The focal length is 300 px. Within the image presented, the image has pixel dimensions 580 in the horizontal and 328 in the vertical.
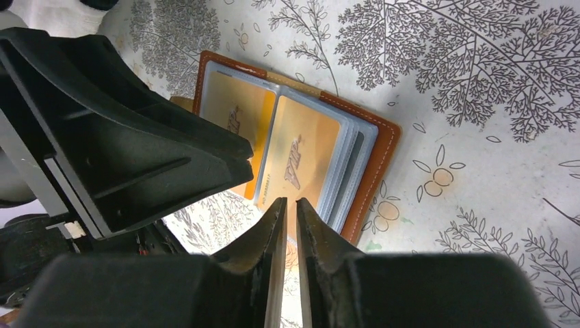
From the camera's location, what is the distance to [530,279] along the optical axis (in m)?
0.031

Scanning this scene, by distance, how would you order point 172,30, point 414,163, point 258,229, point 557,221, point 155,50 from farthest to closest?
1. point 155,50
2. point 172,30
3. point 414,163
4. point 557,221
5. point 258,229

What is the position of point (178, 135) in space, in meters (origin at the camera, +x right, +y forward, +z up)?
(-0.058, 0.151, 0.016)

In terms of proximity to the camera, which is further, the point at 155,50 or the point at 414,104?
the point at 155,50

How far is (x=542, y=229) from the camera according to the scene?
0.128 meters

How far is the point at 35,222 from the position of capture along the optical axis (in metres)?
0.307

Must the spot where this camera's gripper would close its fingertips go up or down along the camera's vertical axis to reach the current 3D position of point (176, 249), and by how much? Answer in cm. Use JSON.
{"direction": "down", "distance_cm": 8.0}

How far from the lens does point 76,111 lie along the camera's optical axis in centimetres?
13.4

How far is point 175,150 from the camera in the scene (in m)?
0.154

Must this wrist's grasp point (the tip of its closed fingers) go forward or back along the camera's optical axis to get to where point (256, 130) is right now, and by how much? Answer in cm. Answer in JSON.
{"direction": "forward", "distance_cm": 5.4}

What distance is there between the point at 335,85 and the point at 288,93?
0.028m

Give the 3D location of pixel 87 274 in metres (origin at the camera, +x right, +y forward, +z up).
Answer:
(-0.022, 0.032, -0.012)

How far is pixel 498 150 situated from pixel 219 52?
201 millimetres

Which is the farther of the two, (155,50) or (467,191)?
(155,50)

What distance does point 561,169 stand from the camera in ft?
0.393

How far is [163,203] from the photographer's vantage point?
0.164 metres

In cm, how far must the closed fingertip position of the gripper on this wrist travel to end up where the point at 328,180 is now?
3.1

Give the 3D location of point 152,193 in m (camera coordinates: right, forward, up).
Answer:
(-0.077, 0.161, -0.014)

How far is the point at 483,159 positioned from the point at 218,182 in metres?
0.134

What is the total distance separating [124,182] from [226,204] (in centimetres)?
12.8

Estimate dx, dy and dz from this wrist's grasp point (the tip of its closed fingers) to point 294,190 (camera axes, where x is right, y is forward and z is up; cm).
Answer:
(0.2, 3.8, 0.3)

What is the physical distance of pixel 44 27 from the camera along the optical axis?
0.244 metres

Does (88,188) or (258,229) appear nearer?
(258,229)

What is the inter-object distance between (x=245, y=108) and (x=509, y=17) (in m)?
0.150

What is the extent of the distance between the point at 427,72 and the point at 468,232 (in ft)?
0.270

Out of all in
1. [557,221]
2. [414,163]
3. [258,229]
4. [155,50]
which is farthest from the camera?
[155,50]

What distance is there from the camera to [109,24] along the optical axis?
1.138 feet
